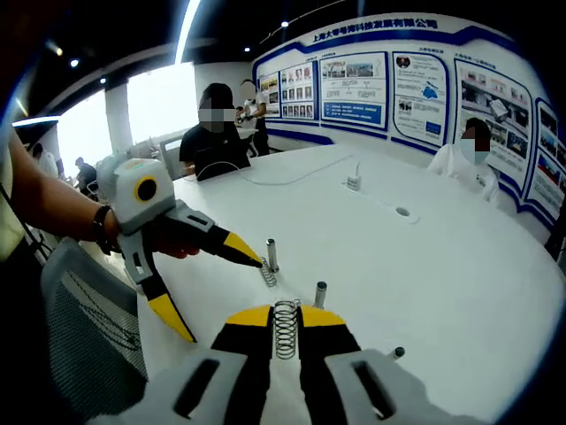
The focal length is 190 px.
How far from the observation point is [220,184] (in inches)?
23.79

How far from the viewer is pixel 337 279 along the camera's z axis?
26.4 centimetres

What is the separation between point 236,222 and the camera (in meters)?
0.40

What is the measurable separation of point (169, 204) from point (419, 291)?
371mm

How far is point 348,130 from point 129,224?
277.2cm

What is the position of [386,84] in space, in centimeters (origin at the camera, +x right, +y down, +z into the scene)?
(118.3, -158.7, 153.7)

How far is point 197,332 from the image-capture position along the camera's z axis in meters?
0.19

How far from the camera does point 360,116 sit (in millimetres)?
2082

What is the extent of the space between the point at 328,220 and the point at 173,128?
4575 mm

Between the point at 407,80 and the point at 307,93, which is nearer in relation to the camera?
the point at 407,80

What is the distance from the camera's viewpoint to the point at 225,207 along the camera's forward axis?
1.522 ft

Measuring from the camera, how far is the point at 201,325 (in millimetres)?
200

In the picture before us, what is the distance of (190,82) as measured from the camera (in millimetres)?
3081

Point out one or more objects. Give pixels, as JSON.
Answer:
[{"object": "spring", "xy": [285, 336]}]

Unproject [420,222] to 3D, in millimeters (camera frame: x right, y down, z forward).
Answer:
(331, 10, 372)

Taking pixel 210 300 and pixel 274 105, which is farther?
pixel 274 105

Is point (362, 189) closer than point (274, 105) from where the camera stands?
Yes

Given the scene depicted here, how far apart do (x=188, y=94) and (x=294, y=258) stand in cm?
475.8
